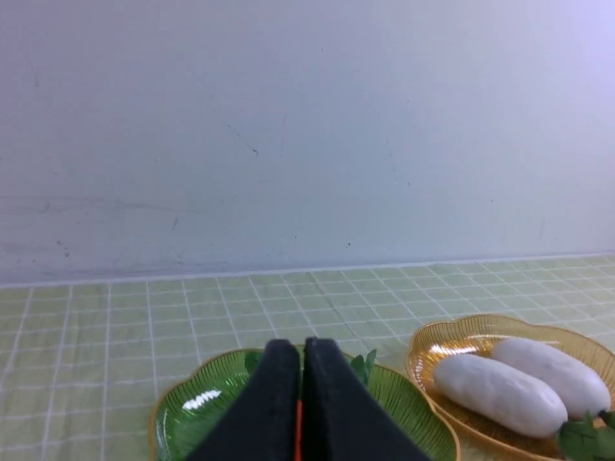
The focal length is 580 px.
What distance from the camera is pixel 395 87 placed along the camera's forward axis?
2.668ft

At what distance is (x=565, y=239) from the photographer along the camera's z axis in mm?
1005

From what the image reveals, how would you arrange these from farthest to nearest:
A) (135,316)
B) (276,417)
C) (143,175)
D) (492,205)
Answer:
(492,205) > (143,175) > (135,316) > (276,417)

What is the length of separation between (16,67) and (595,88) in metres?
0.81

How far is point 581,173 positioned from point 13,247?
86.2 centimetres

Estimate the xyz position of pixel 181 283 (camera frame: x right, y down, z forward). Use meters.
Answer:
(-0.173, 0.074, 0.789)

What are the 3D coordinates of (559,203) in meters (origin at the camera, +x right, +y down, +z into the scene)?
(0.416, -0.044, 0.972)

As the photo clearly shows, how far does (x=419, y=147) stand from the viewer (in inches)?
33.89

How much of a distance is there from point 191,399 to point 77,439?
0.10 m

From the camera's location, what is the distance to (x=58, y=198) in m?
0.73

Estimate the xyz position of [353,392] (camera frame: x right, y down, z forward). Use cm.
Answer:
(0.7, 2.6, 9.2)

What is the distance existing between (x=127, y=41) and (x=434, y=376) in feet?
1.68

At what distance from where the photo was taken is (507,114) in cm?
88.2

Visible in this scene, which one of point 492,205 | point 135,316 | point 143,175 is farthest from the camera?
point 492,205

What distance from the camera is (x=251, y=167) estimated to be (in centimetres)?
79.6

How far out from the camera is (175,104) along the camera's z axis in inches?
28.81

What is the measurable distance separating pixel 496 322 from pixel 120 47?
1.796 ft

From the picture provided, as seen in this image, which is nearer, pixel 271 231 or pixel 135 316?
pixel 135 316

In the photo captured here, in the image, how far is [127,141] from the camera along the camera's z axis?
0.73m

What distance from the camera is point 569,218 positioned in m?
0.99

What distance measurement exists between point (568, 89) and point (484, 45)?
0.550ft

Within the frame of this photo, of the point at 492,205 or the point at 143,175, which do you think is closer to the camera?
the point at 143,175
